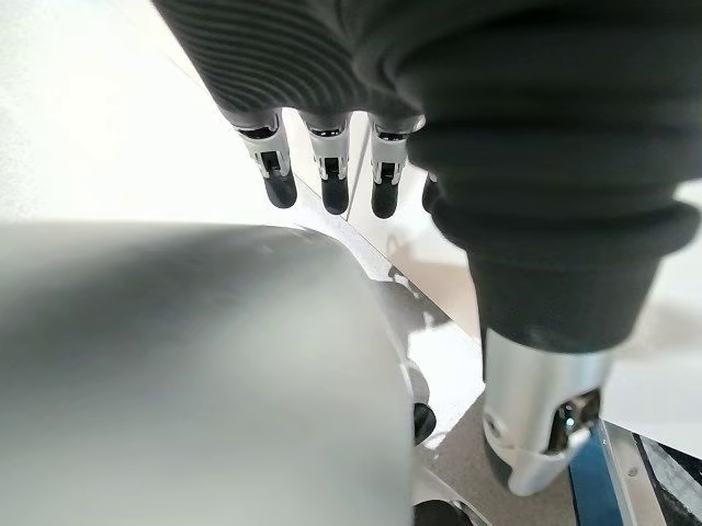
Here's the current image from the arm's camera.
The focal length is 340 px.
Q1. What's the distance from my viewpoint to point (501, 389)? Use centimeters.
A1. 8 cm

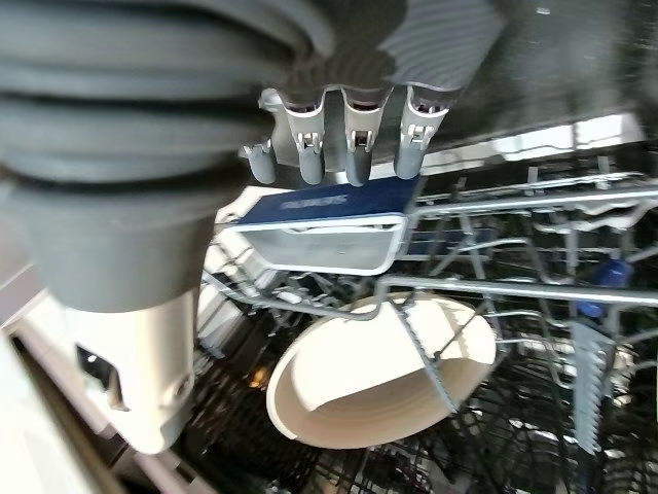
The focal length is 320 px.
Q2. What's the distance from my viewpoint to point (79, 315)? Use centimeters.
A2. 7 cm

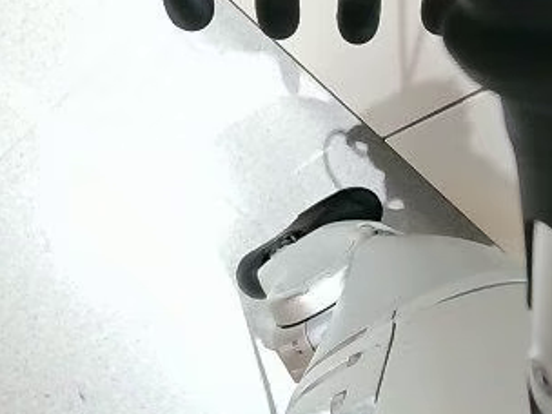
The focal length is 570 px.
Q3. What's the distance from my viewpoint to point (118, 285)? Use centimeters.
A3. 65 cm

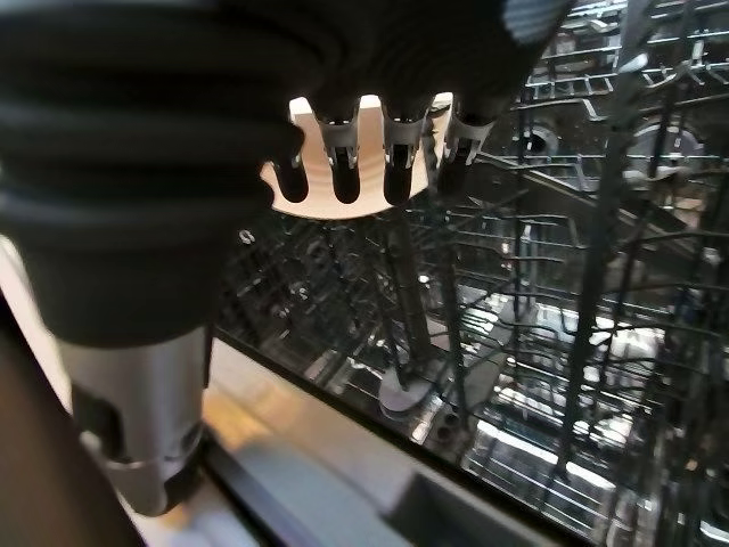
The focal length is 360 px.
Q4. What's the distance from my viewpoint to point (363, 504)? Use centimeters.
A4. 10 cm

